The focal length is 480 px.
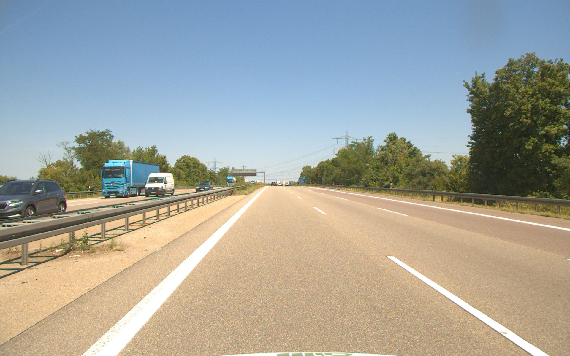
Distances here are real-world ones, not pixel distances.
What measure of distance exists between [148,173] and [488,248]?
5560 cm

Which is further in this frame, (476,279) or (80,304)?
(476,279)

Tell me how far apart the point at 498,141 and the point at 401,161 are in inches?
1488

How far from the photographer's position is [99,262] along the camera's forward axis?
8835 millimetres

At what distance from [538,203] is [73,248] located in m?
26.1

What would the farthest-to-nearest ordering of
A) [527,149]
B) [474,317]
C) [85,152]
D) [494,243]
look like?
1. [85,152]
2. [527,149]
3. [494,243]
4. [474,317]

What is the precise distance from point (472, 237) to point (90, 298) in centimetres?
1065

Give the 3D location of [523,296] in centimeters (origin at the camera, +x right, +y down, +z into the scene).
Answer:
(316, 157, 648)

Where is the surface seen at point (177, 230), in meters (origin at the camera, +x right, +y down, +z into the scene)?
(-3.44, 1.60, 14.66)

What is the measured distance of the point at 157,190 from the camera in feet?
173

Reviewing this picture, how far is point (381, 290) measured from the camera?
670 centimetres

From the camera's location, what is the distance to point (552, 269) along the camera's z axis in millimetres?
8657

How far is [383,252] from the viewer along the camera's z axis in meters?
10.2

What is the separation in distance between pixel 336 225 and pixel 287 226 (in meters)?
1.66

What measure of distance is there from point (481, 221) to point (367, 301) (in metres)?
14.2

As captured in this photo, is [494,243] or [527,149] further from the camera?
[527,149]

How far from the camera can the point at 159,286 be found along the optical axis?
6.76 m

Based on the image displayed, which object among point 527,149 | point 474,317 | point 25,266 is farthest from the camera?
point 527,149

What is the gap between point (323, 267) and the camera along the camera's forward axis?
27.6 feet

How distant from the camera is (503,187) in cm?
3391

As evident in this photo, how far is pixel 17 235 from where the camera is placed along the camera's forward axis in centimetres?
766

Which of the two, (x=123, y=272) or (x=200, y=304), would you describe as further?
(x=123, y=272)

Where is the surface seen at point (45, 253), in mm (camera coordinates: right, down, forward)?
(-5136, 1571, 10096)
